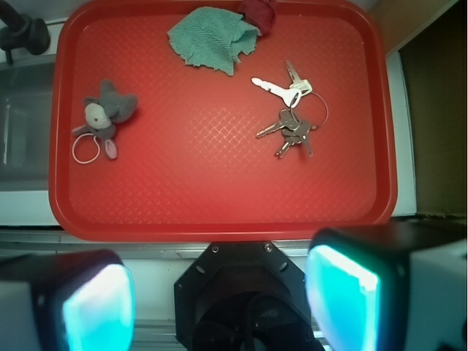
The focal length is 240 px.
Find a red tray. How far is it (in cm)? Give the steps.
Position in the image: (219, 212)
Edges: (52, 121), (391, 121)
Apparent size = 391 - 52 = 339 px
True size ~ 42.3 cm
Distance from the camera = focal length * true size / apparent size = 240 * 42.3 / 339 = 29.9 cm
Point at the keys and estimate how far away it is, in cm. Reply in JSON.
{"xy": [292, 117], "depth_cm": 30.1}
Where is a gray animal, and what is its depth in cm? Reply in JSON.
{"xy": [104, 115], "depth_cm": 25.9}
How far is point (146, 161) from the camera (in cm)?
29.6
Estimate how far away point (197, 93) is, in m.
0.303
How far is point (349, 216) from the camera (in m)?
0.296
